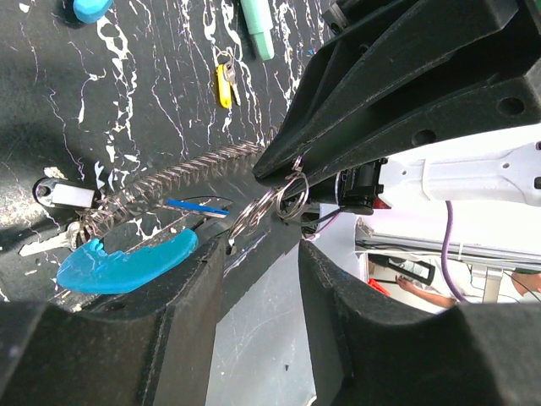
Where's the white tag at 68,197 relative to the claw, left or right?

left

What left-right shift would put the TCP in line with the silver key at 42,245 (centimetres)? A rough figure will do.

16 centimetres left

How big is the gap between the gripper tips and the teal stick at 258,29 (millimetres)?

approximately 352 millimetres

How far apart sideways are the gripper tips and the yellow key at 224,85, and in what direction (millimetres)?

46 millimetres left

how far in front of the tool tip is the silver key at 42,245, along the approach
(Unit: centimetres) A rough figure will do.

approximately 5 centimetres

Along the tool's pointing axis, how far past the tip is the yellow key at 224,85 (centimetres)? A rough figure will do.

approximately 28 centimetres

